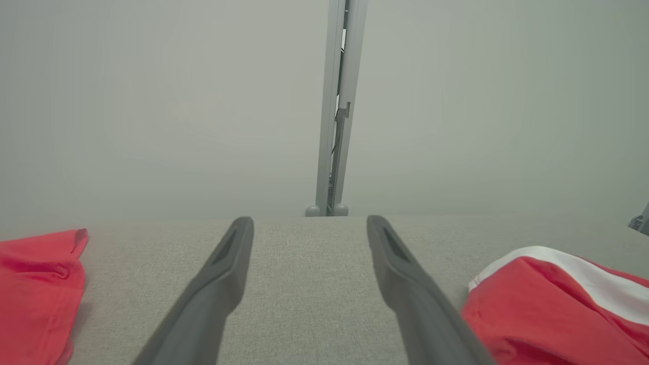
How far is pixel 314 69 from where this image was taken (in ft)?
1.95

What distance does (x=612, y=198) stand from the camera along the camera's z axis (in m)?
0.85

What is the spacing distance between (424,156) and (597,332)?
559 mm

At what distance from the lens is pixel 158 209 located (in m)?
0.67

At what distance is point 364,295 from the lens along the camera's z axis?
11.32 inches

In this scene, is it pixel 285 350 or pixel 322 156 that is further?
pixel 322 156

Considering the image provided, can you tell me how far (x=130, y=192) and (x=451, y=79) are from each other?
2.533 feet

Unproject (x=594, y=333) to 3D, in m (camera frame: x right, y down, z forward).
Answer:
(0.183, 0.103, 0.193)

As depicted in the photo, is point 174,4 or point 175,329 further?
point 174,4

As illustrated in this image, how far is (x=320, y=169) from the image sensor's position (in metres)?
0.70

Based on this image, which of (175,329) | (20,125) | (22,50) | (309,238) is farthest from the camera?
(20,125)

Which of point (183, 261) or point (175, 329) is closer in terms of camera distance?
point (175, 329)

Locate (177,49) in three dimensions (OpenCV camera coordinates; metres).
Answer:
(-0.281, -0.255, 0.535)

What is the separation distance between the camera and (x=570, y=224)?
19.49 inches

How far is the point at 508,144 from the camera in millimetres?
736

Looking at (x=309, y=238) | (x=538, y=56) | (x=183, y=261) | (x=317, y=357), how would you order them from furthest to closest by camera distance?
(x=538, y=56)
(x=309, y=238)
(x=183, y=261)
(x=317, y=357)

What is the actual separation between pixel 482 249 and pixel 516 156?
0.49 m

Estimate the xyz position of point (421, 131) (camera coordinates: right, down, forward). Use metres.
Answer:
(0.229, -0.122, 0.694)

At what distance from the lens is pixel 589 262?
24.2 cm

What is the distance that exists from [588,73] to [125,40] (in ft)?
3.30

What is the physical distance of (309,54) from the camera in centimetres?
57.9

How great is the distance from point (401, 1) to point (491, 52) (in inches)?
9.13

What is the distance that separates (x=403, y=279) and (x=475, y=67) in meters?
0.70
